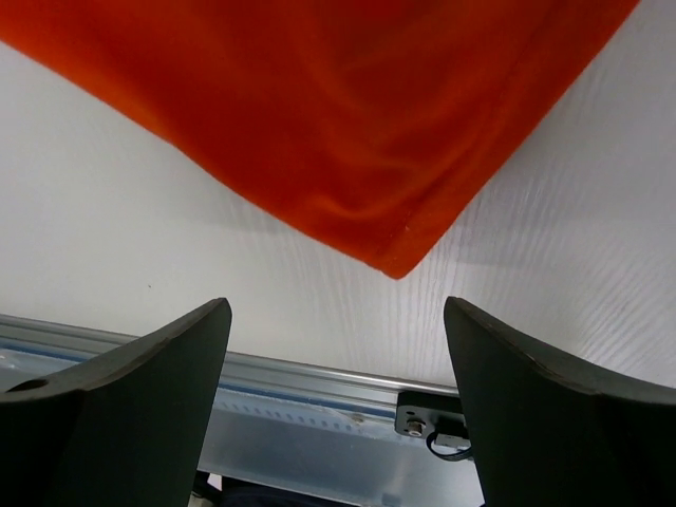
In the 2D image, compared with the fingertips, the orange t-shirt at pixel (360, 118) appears higher.
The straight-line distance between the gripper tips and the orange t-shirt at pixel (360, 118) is 68 mm.
